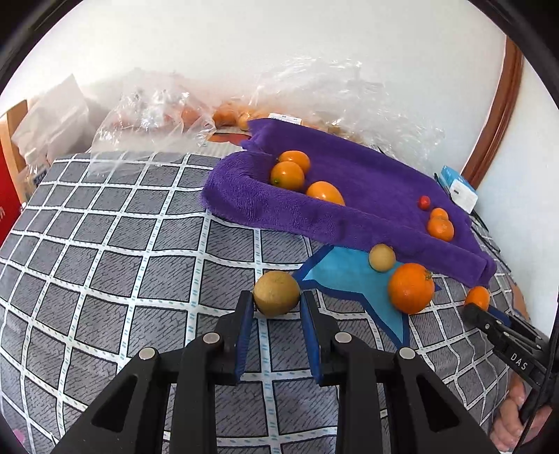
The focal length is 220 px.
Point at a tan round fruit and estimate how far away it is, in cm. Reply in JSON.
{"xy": [276, 292], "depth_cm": 11.3}
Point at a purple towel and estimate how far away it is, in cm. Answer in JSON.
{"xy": [381, 191], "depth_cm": 27.8}
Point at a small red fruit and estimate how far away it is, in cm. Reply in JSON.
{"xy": [423, 204], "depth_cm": 27.0}
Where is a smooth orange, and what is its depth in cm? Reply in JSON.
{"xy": [410, 284], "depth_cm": 13.7}
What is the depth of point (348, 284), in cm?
16.0
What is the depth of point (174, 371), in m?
0.061
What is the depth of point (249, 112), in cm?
32.3
